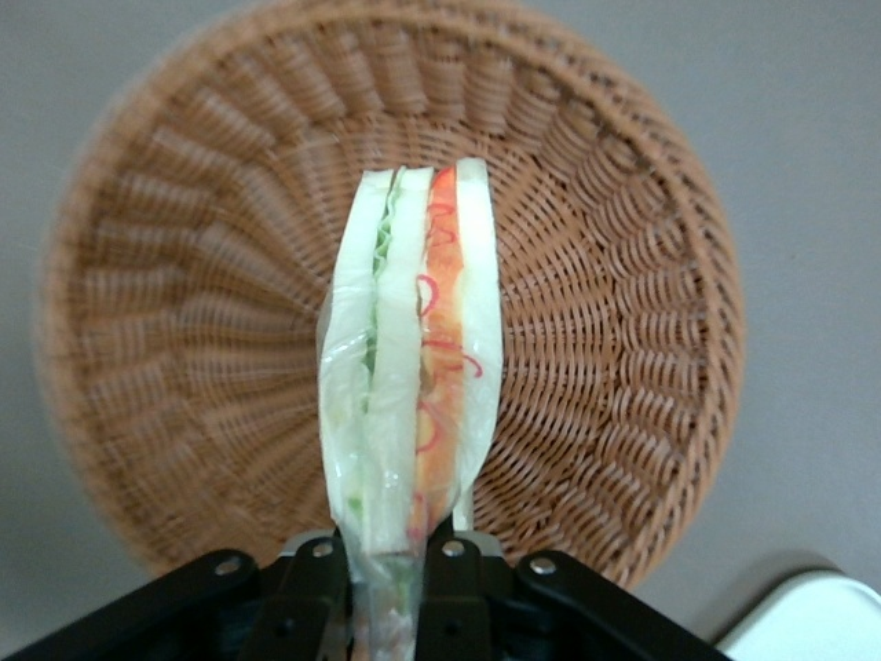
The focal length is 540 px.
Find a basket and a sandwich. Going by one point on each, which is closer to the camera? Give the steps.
Basket: pixel (607, 343), depth ≈ 25.9 cm
Sandwich: pixel (413, 387), depth ≈ 13.5 cm
Comparison: 13.5 < 25.9
Answer: sandwich
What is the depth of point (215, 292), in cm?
26.1
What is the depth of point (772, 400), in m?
0.277
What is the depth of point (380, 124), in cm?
24.4
